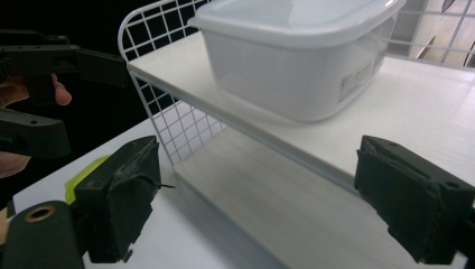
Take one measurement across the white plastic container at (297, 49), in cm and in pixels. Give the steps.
Real size ≈ 12.4 cm
Edge pixels: (211, 60), (381, 60)
Apparent size = 381 − 211 = 170 px
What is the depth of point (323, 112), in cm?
15.4
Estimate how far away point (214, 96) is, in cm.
20.7
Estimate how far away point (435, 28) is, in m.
1.753
